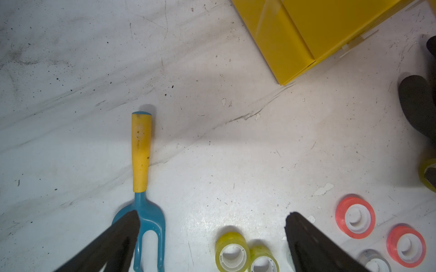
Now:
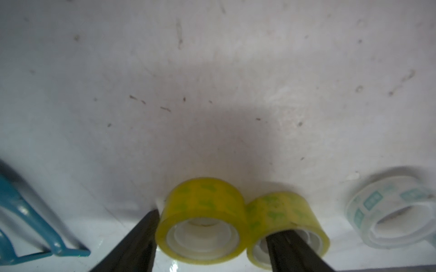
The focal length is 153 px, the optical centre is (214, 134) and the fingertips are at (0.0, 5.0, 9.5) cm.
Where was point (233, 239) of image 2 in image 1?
[244, 261]
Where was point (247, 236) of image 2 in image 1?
[249, 258]
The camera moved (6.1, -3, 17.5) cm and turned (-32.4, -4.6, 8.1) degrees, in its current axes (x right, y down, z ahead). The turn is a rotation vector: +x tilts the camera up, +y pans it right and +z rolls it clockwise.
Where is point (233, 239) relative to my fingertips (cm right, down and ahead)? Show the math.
In image 1: (244, 261)
Lens distortion: small, but non-square pixels can throw off triangulation
Depth ≈ 8.0 cm
Right of the camera ≈ 1.0 cm
Down from the camera ≈ 5.2 cm
From the fingertips = (right, down, depth) − fingertips = (1.0, 5.2, 8.0) − (0.0, 5.0, 9.5) = (1.0, 0.2, -1.5) cm
Would closing now pinch that exact spot? yes
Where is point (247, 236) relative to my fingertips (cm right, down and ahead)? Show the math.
In image 1: (249, 258)
Lens distortion: small, but non-square pixels can throw off triangulation
Depth ≈ 7.6 cm
Right of the camera ≈ 1.6 cm
Down from the camera ≈ 4.7 cm
From the fingertips = (right, down, depth) − fingertips = (1.6, 4.7, 7.6) − (0.0, 5.0, 9.5) = (1.6, -0.3, -1.9) cm
Would closing now pinch that exact spot? maybe
